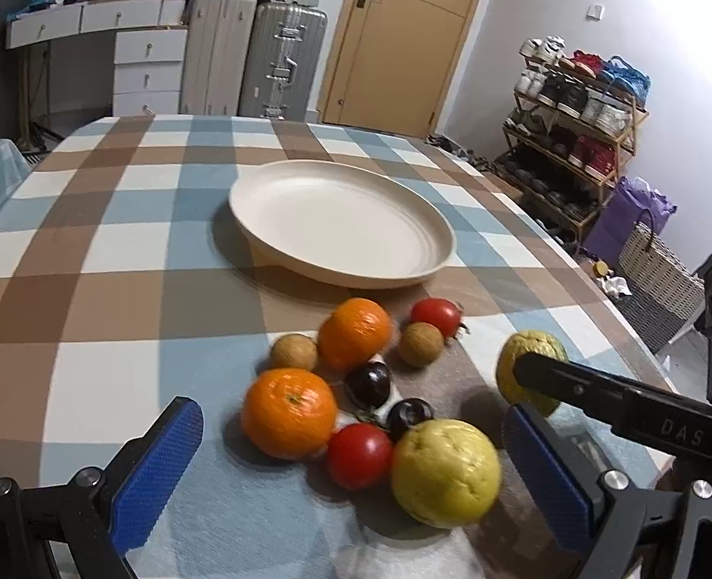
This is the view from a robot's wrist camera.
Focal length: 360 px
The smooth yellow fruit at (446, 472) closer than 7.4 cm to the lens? No
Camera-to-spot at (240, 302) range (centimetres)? 22.5 cm
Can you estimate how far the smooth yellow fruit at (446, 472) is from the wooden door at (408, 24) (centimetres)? 272.8 cm
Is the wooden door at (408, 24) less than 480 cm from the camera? Yes
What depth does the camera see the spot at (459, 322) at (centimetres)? 23.6 cm
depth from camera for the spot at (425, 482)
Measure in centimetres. 12.5 cm
